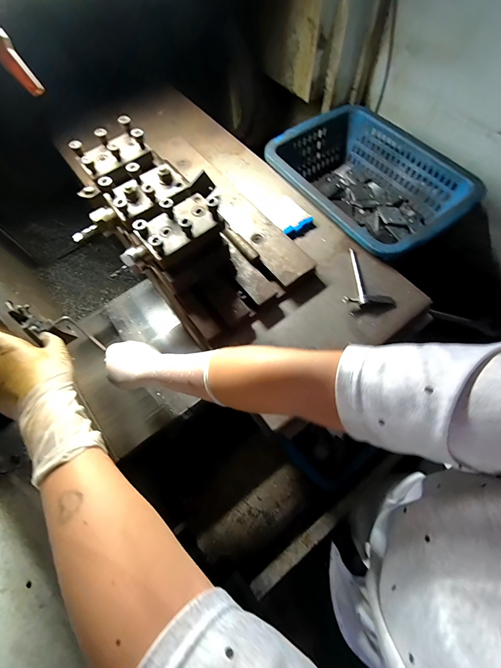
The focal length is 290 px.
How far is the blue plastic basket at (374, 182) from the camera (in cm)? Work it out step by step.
Opposite edges: (304, 120), (442, 232)
Physical size: about 33.7 cm
Size in the image = sqrt((442 - 304)^2 + (232 - 120)^2) = 178 px
Distance from the camera = focal length * physical size / size in the image = 290 * 33.7 / 178 = 54.9 cm
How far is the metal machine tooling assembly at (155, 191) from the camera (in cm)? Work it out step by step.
Opposite edges: (70, 141), (222, 255)
Physical size: about 26.4 cm
Size in the image = sqrt((222 - 70)^2 + (255 - 141)^2) = 190 px
Distance from the camera = focal length * physical size / size in the image = 290 * 26.4 / 190 = 40.3 cm
